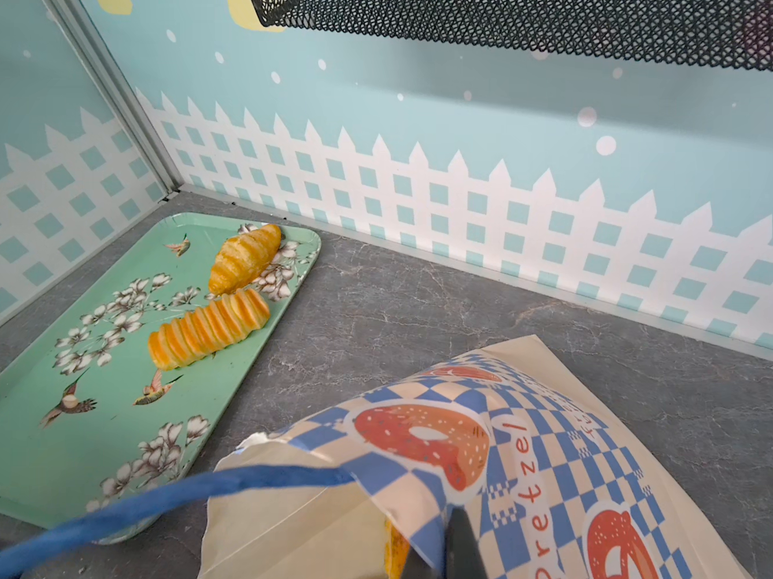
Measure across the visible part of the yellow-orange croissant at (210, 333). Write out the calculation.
Physical size ≈ 5.8 cm
Edges: (198, 308), (218, 350)
Size in the image = √((218 - 198)² + (350 - 308)²) = 47 px
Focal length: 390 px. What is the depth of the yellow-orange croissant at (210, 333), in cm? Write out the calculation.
Distance from the camera = focal length × physical size / size in the image = 390 × 5.8 / 47 = 48.1 cm
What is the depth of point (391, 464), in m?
0.088
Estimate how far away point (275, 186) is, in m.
0.706
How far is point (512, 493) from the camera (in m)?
0.104
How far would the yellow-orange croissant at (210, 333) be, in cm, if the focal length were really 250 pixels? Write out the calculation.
Distance from the camera = focal length × physical size / size in the image = 250 × 5.8 / 47 = 30.9 cm
